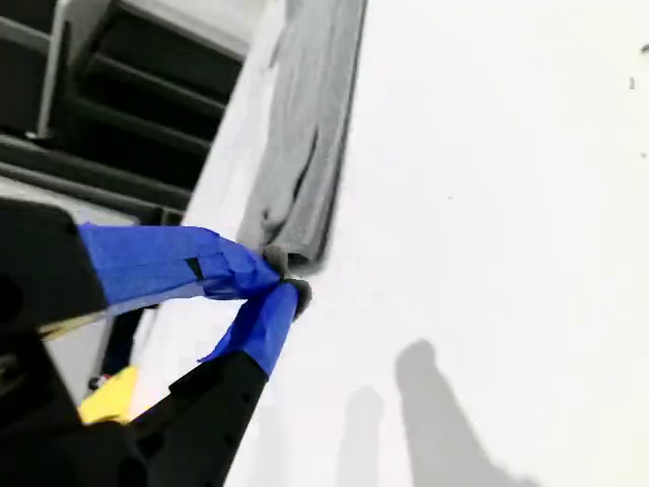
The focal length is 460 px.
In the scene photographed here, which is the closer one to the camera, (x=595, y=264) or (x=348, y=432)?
(x=595, y=264)

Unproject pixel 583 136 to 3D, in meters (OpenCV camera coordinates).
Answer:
(0.068, -0.028, 0.122)

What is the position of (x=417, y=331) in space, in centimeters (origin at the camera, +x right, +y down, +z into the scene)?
(3.2, 3.1, 16.2)

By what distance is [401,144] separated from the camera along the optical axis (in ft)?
0.671

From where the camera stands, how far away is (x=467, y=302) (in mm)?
145

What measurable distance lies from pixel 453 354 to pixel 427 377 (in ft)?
0.045

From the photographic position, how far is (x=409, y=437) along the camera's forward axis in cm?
15.3

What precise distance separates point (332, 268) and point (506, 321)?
110 millimetres

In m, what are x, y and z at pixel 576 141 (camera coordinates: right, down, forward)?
(0.067, -0.027, 0.123)

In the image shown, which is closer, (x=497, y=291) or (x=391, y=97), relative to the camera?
(x=497, y=291)

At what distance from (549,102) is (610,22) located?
24 millimetres

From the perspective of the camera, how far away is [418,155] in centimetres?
19.0

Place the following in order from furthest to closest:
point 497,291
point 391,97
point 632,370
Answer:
1. point 391,97
2. point 497,291
3. point 632,370

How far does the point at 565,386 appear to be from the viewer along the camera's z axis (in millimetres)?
112

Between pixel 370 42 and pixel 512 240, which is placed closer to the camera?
pixel 512 240

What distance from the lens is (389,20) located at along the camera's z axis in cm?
25.3

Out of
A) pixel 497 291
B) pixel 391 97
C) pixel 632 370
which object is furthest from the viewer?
pixel 391 97

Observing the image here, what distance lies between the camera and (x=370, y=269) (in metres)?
0.198

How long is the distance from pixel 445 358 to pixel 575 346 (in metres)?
0.044

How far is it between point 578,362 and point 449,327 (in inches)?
1.74

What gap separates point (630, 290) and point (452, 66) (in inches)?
4.60

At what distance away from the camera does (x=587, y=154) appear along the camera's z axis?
119mm

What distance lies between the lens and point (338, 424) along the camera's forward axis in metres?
0.189
